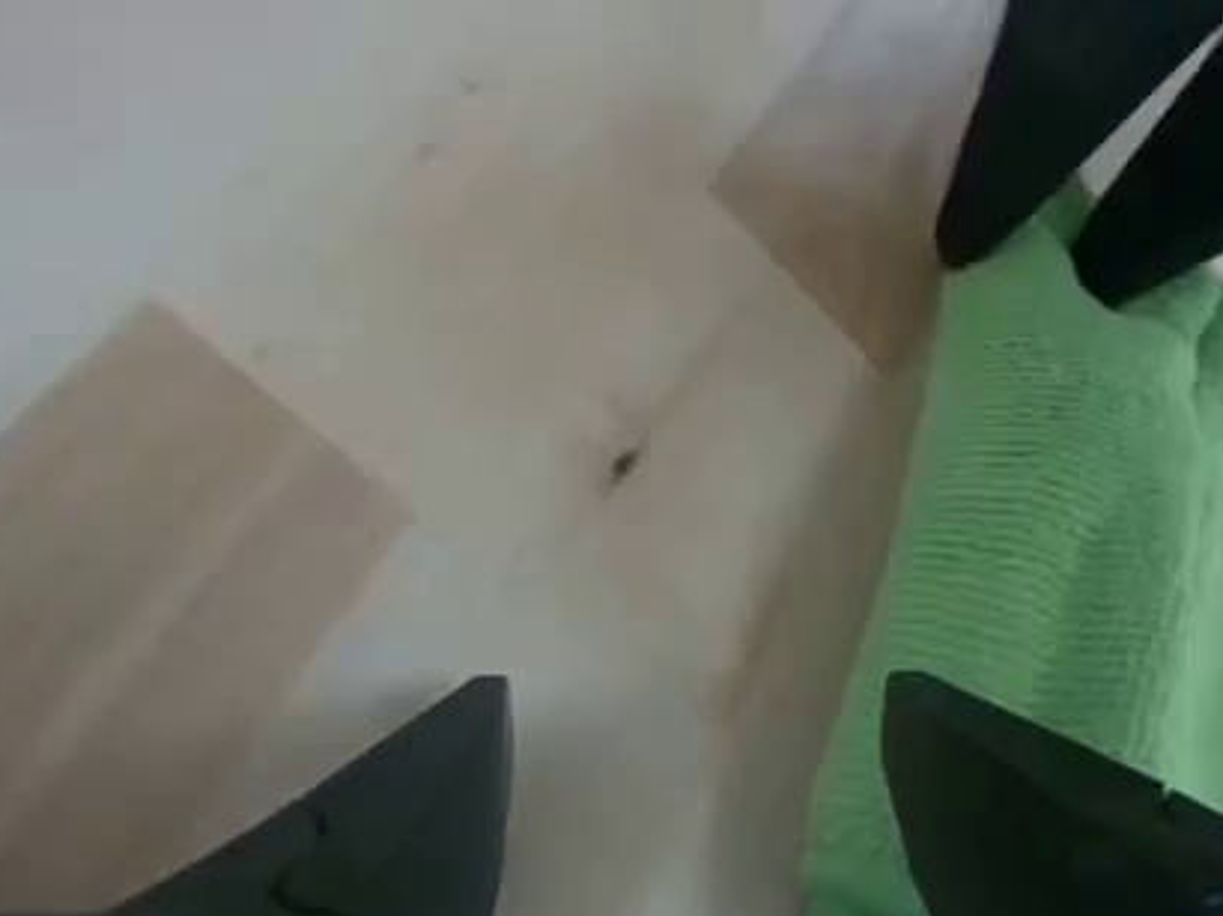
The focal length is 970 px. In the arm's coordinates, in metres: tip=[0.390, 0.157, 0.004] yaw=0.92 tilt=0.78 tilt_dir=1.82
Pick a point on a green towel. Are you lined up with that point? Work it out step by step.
Green towel: pixel (1143, 577)
Spot straight below the gripper: (603, 714)
Gap right in the picture ≈ 0.082 m
Gap up in the picture ≈ 0.021 m
Picture right, in the arm's axes = (cos(yaw), sin(yaw)) = (cos(0.92), sin(0.92)) = (0.606, 0.796)
Picture up, in the arm's axes = (-sin(yaw), cos(yaw)) = (-0.796, 0.606)
Move = gap right × picture right + gap up × picture up = 0.082 × (0.606, 0.796) + 0.021 × (-0.796, 0.606) = (0.033, 0.078) m
Target = tip + move = (0.390, 0.157) + (0.033, 0.078) = (0.423, 0.235) m
Distance to move = √(0.033² + 0.078²) = 0.085 m
Lined up (within 0.02 m)? 0.085 ≥ 0.02, so no
